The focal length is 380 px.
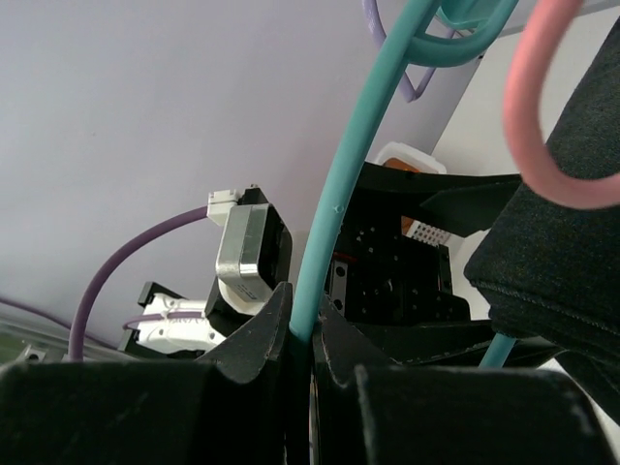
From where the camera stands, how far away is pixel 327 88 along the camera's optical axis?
0.827 metres

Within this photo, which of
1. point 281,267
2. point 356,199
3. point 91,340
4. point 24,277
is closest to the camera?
point 281,267

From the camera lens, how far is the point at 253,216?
0.191m

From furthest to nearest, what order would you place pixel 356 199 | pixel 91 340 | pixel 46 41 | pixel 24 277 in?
1. pixel 91 340
2. pixel 24 277
3. pixel 46 41
4. pixel 356 199

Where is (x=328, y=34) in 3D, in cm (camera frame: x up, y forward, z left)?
(42.3, 79.3, -4.0)

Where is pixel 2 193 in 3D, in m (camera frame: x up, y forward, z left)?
(0.082, 0.724, 0.594)

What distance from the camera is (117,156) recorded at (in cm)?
75.8

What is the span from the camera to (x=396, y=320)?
0.213 metres

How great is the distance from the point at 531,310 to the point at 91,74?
81.9 cm

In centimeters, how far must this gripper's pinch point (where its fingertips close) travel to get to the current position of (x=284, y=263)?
6.8

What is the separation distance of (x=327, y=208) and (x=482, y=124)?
74.9 cm

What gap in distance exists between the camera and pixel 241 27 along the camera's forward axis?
2.449 feet

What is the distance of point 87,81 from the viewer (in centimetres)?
70.6

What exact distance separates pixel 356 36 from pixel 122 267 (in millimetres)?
716

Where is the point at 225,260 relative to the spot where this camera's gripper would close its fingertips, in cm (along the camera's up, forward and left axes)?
(0.8, 3.5, 3.7)

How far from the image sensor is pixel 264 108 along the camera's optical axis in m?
0.805

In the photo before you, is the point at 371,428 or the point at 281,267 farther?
the point at 281,267

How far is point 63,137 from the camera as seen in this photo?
723 mm

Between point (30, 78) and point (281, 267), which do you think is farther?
point (30, 78)

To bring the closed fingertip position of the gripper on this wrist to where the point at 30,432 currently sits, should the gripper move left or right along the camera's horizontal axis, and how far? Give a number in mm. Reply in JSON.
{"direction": "left", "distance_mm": 19}

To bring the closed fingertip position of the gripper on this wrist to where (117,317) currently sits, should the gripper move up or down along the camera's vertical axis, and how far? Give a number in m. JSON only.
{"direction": "down", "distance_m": 0.167}

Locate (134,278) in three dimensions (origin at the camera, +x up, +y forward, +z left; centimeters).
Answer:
(-9.6, 84.6, 39.4)

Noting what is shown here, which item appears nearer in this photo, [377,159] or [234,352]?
[234,352]

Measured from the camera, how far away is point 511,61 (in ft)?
2.393

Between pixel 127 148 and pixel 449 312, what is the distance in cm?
73.0

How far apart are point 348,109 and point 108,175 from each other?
52.9 centimetres

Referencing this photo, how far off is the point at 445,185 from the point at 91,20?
753mm
